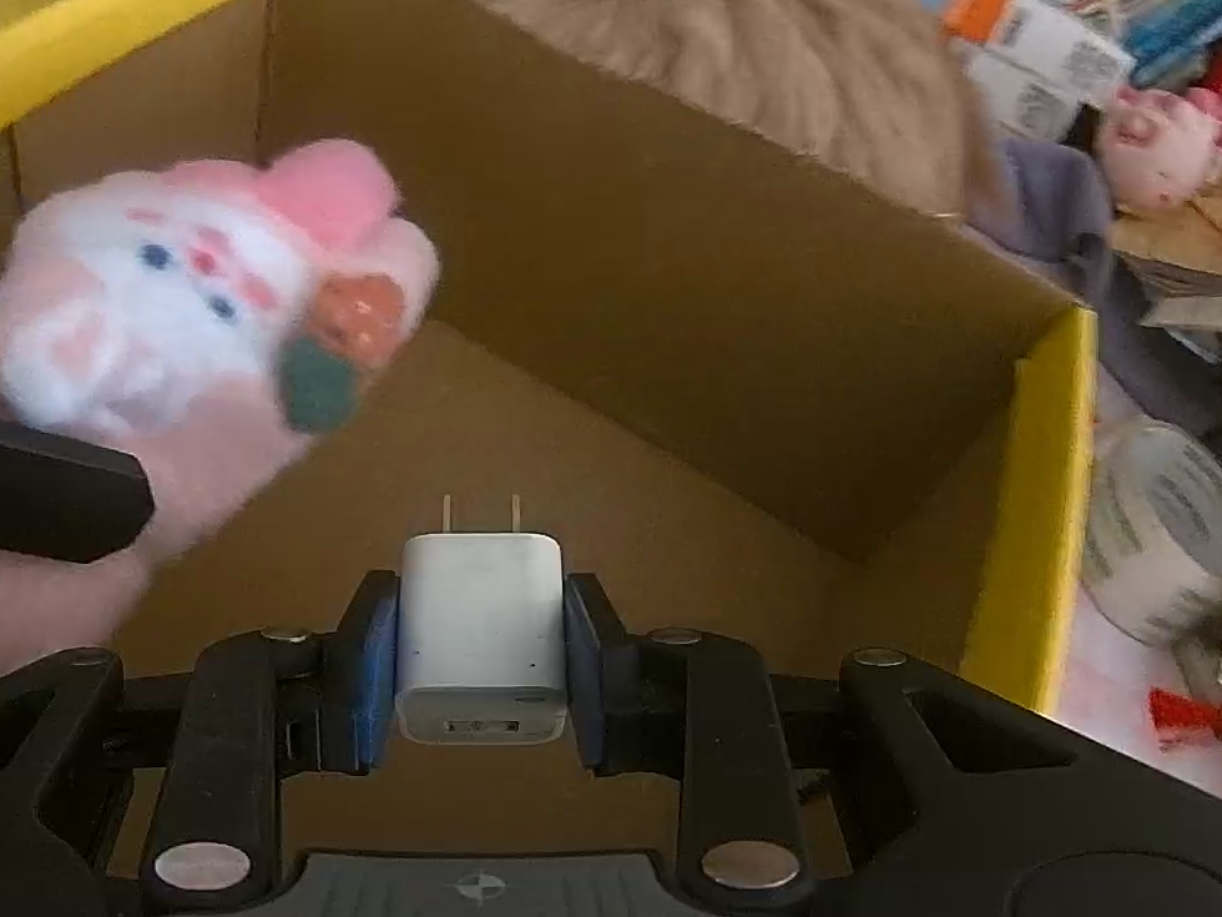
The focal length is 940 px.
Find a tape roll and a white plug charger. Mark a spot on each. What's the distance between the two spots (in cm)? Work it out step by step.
Tape roll: at (1166, 527), depth ≈ 27.4 cm
White plug charger: at (481, 621), depth ≈ 12.5 cm
Difference across the image ≈ 25.9 cm
Depth difference = 27.4 - 12.5 = 14.9 cm
Total distance = sqrt(difference across the image^2 + depth difference^2) = sqrt(25.9^2 + 14.9^2) = 29.9 cm
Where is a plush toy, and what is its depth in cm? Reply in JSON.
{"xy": [207, 303], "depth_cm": 13.8}
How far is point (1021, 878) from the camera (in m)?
0.05
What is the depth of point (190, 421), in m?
0.13
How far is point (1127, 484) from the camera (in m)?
0.29
